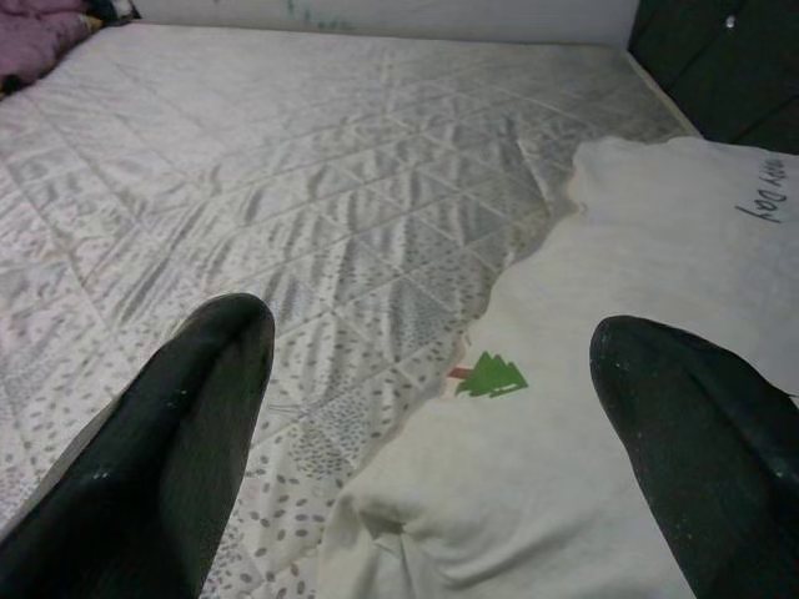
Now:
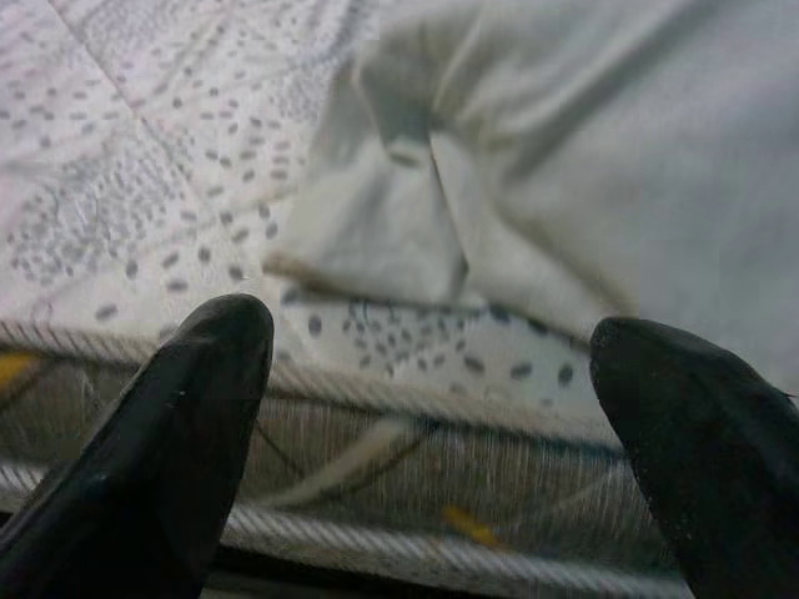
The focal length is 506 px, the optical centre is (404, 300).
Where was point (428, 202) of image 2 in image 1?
[399, 581]
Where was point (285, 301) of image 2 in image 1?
out of view
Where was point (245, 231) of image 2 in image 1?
[282, 585]
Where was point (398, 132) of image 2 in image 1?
[379, 534]
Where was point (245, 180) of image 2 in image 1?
[278, 535]
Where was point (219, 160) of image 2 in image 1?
[258, 516]
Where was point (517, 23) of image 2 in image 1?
[441, 527]
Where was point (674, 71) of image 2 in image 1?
[514, 581]
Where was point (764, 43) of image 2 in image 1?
[549, 582]
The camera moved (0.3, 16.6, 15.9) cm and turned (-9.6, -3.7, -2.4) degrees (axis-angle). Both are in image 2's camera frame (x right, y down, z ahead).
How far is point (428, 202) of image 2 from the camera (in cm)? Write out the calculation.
In image 1: (399, 581)
Lens distortion: small
With the camera's turn undone = (399, 581) rotated by (9.6, 3.7, 2.4) degrees = (422, 479)
Shift in y = 479 - 202 = 277 px
Pixels from centre = 479 - 300 = 179 px
Depth = (focal length * move down - pixels from centre * move ahead) / shift = (506 * 16.6 - 179 * 15.9) / 277 = (8399.6 - 2846.1) / 277 = 5553.5 / 277 = 20.0 cm
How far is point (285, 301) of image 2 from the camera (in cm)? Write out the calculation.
In image 1: out of view, so can't triangulate
Estimated depth ≈ 20.3 cm
